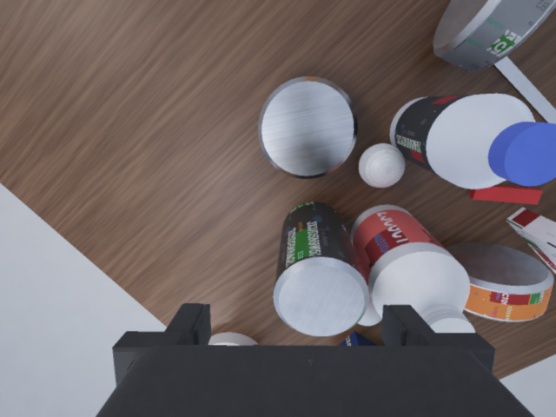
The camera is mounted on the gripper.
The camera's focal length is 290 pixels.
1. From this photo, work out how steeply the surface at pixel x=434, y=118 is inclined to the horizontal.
90°
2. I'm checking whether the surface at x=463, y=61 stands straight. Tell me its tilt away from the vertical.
8°
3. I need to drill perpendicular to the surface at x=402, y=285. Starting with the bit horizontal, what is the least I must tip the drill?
37°
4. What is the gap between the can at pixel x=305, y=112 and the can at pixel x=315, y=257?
3.1 centimetres
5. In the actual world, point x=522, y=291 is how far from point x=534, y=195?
10.7 centimetres
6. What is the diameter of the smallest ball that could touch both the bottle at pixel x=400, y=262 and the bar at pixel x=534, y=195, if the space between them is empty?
5.5 centimetres
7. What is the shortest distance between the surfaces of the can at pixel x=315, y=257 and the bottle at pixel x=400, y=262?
0.7 centimetres
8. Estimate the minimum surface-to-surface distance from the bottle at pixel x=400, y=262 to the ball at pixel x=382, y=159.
2.6 centimetres
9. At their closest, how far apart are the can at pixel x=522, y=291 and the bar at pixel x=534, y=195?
4.4 centimetres
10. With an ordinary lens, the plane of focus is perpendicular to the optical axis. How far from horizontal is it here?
20°
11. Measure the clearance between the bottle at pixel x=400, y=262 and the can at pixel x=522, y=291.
1.0 centimetres
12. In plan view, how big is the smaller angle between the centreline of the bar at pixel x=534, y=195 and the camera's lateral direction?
4°
